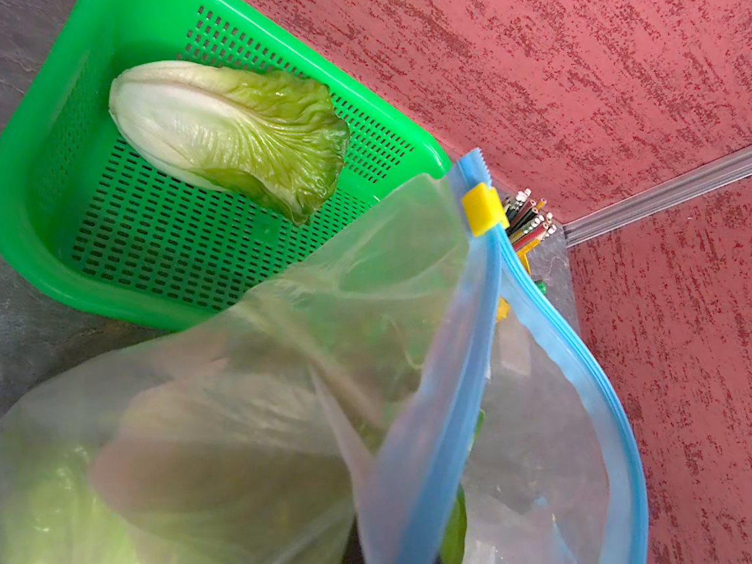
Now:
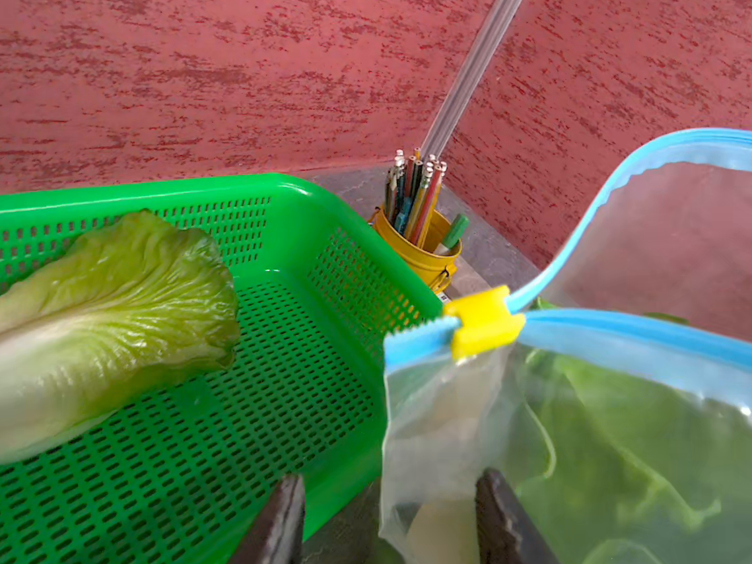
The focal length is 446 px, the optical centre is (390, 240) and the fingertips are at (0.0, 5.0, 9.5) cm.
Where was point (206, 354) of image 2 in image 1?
[290, 203]
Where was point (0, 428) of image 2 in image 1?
[159, 137]
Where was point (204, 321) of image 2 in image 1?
[303, 182]
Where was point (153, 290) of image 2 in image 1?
[291, 136]
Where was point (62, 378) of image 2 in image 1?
[207, 140]
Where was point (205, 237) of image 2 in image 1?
[345, 132]
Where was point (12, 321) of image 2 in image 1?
[208, 86]
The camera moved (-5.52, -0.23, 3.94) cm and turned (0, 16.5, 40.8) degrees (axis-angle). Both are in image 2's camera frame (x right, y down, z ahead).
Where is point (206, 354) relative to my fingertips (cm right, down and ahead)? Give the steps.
Match in image 1: (290, 203)
Lens distortion: small
Without the rotation = (290, 203) rotated by (0, -16.5, -40.8) degrees = (153, 329)
Shift in x = 153 - 206 = -53 px
Pixels from centre = 153 - 390 = -237 px
Depth = (focal length * move right - pixels from centre * move ahead) / shift = (446 * (-5.52) - (-237) * 3.94) / (-53) = (-2461.92 - (-933.78)) / (-53) = -1528.14 / (-53) = 28.8 cm
Right of the camera: about -11.9 cm
Down from the camera: about 6.9 cm
Offset = (right, down, depth) - fingertips = (-11.9, 6.9, 28.8) - (0.0, 5.0, 9.5) = (-11.9, 1.9, 19.3) cm
Between the fingers? no
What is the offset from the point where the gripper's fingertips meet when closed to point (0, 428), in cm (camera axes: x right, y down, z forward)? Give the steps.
Match in image 1: (159, 137)
Lens distortion: small, but non-square pixels can throw off triangulation
Depth by eye: about 23.0 cm
Right of the camera: about -20.2 cm
Down from the camera: about 9.1 cm
Offset = (right, down, depth) - fingertips = (-20.2, 9.1, 23.0) - (0.0, 5.0, 9.5) = (-20.2, 4.1, 13.5) cm
Between the fingers? no
